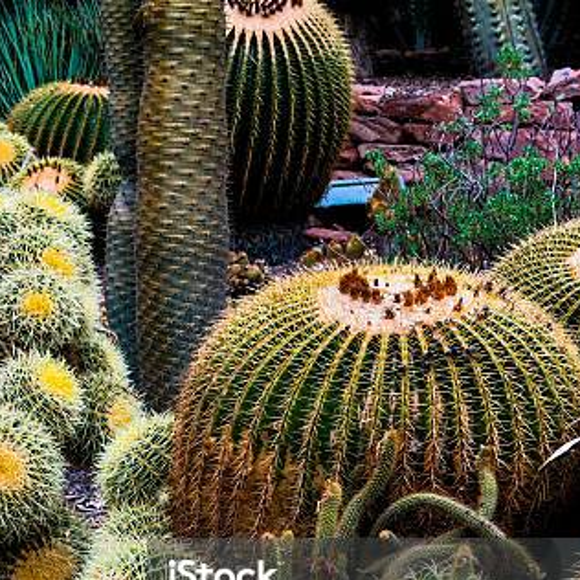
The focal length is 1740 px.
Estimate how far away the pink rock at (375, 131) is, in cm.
1001.6
